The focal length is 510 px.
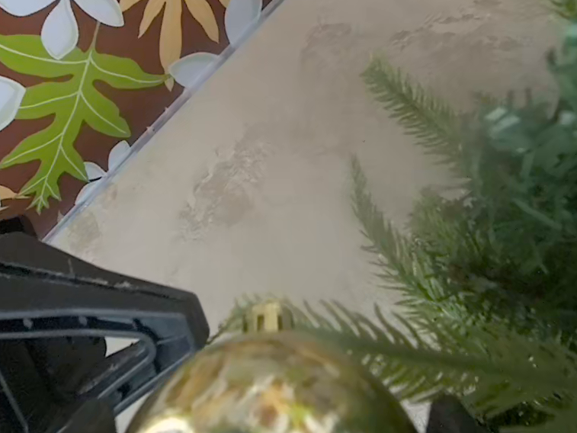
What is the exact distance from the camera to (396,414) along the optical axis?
0.275ft

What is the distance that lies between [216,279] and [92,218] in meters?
0.198

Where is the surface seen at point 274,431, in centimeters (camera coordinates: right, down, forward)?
(-0.2, 2.8, 7.8)

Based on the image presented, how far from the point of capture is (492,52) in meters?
0.515

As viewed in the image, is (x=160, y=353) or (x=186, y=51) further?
(x=186, y=51)

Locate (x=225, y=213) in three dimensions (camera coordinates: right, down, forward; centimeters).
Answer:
(-6.9, -0.6, 55.9)

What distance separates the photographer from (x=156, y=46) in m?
0.632

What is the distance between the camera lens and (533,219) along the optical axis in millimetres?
128

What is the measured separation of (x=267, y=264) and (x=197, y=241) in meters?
0.089

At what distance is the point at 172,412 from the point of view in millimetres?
83

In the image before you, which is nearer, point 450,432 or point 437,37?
point 450,432

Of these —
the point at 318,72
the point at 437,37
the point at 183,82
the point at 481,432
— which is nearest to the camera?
the point at 481,432

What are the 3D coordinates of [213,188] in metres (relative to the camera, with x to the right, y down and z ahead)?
(-0.086, -0.032, 0.577)

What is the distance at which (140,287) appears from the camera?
6.06 inches

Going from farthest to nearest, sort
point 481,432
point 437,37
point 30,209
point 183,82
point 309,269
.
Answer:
point 183,82
point 30,209
point 437,37
point 309,269
point 481,432

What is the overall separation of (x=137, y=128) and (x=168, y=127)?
0.256ft

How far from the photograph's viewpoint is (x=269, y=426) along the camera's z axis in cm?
7.8

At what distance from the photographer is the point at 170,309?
0.486 ft

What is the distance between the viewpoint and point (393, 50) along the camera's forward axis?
55.8 cm

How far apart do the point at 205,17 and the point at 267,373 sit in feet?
2.109

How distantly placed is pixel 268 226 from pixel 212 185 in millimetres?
89

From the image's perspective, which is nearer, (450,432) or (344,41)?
(450,432)

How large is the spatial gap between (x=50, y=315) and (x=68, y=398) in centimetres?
3.8
